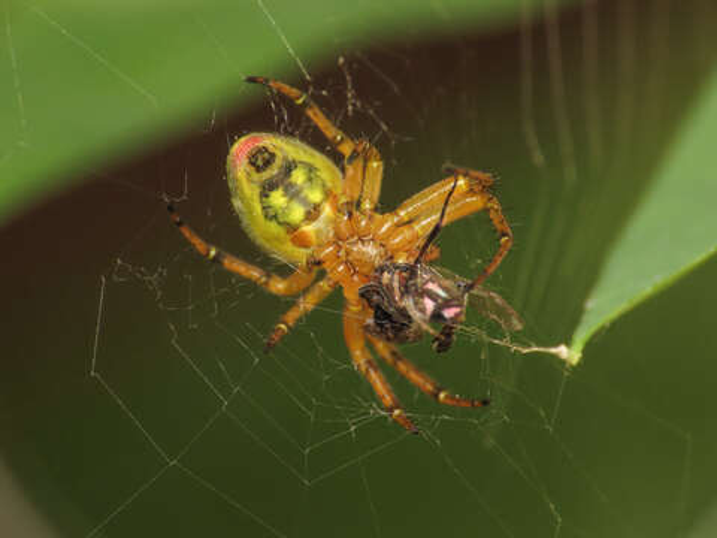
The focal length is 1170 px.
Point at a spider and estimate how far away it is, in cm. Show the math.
Location: (350, 241)
Opposite edges: (239, 139), (487, 402)
Apparent size = √((487 − 239)² + (402 − 139)²) = 361 px
True size ≈ 1.1 cm
Distance from the camera = focal length × true size ÷ apparent size = 1170 × 1.1 ÷ 361 = 3.6 cm
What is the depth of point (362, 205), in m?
0.038
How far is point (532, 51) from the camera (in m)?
0.046
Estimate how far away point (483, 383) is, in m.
0.036
